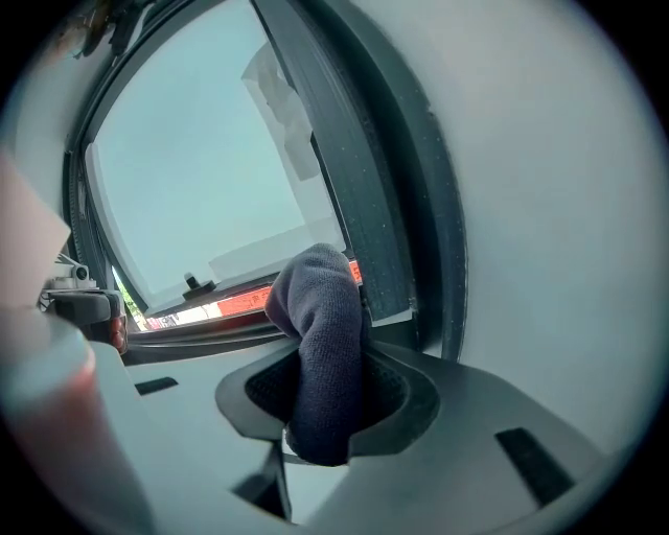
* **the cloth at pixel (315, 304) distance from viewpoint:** 9.0 cm.
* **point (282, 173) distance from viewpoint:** 25.1 cm.
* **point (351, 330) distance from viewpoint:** 7.8 cm.
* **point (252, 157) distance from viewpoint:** 23.7 cm.
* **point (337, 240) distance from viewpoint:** 29.2 cm.
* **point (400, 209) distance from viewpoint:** 9.2 cm.
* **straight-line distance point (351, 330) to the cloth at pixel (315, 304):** 2.6 cm.
